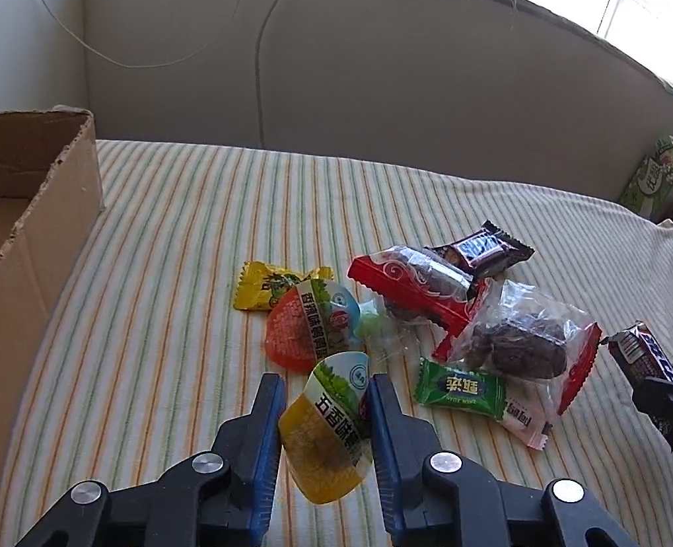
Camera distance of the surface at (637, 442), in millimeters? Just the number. 172
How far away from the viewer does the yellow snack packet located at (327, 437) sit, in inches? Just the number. 4.0
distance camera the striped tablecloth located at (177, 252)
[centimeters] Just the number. 20.8
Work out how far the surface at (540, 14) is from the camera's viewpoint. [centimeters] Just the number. 52.4
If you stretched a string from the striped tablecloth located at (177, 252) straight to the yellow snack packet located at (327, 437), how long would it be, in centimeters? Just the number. 14.6
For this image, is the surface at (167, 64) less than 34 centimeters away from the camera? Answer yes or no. No
